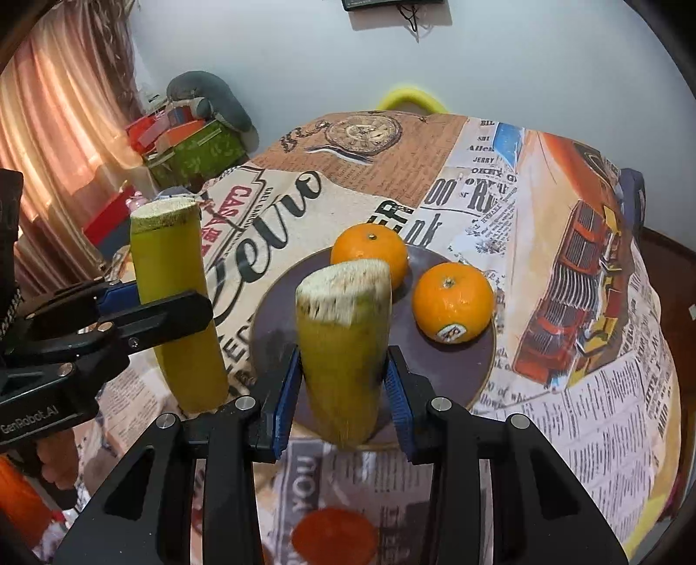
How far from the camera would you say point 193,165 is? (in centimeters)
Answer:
Roughly 114.3 centimeters.
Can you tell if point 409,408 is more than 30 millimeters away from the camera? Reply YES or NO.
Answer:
YES
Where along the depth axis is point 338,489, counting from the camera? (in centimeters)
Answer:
Close to 14.2 centimeters.
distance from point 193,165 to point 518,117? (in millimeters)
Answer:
Somewhere around 1557 millimeters.
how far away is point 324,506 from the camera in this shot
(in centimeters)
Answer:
Somewhere near 13.4 centimeters.
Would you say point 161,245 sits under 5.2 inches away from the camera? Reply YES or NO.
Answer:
YES
